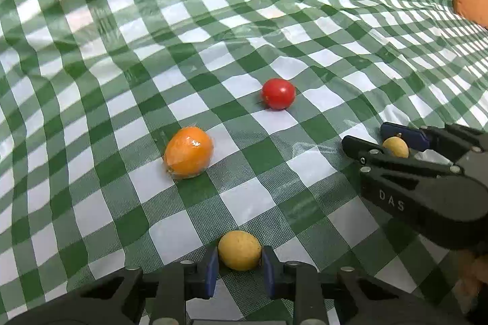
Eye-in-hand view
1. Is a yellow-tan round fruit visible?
yes
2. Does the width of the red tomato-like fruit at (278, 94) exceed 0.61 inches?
yes
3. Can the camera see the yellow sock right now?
no
